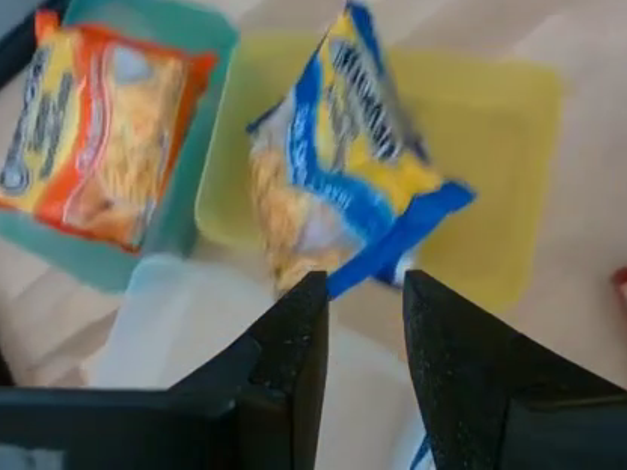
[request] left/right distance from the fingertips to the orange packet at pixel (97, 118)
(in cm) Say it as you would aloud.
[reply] fifteen centimetres left
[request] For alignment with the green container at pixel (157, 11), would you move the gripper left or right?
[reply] left
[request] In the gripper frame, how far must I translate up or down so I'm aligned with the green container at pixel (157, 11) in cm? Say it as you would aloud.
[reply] seven centimetres up
